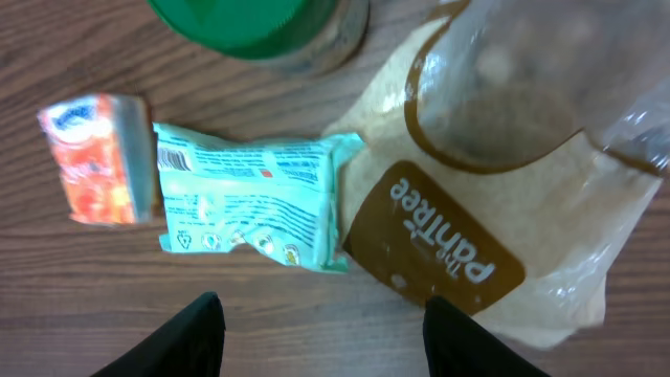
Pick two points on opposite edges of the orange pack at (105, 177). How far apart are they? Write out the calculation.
Actual size ≈ 7.5 cm
Endpoints: (88, 95), (115, 223)
Apparent size = √((115 - 88)² + (223 - 95)²) = 131 px
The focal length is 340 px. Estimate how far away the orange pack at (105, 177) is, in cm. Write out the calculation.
Distance = focal length · actual size / apparent size = 340 · 7.5 / 131 = 19.5 cm
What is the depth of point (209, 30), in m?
0.108
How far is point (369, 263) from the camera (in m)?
0.161
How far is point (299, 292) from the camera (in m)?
0.213
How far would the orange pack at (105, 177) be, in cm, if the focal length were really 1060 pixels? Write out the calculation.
Distance = focal length · actual size / apparent size = 1060 · 7.5 / 131 = 60.7 cm
